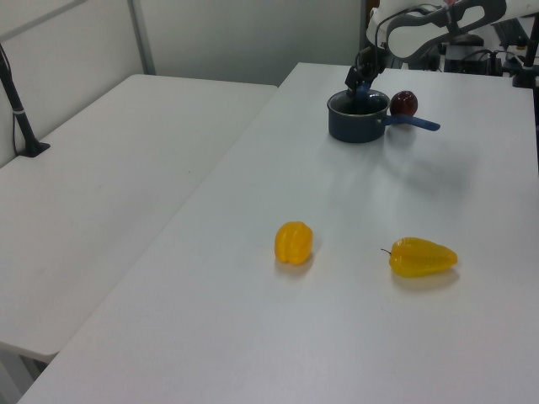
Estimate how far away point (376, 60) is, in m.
1.277
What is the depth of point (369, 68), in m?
1.318
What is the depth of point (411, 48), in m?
1.085
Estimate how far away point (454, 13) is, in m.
1.007
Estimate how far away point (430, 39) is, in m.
1.058
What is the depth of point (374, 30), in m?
1.222
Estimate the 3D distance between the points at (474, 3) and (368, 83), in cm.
46.0
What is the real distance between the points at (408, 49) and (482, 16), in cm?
15.7
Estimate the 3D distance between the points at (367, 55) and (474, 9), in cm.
33.3
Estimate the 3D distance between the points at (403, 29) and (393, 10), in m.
0.106
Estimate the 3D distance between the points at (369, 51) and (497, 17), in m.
0.351
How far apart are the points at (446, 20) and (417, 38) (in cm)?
6.9
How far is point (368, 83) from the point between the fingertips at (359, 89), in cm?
3.6
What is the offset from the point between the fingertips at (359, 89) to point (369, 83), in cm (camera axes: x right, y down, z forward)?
3.0, -1.8, 1.0
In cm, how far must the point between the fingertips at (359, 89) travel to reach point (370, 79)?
4.1
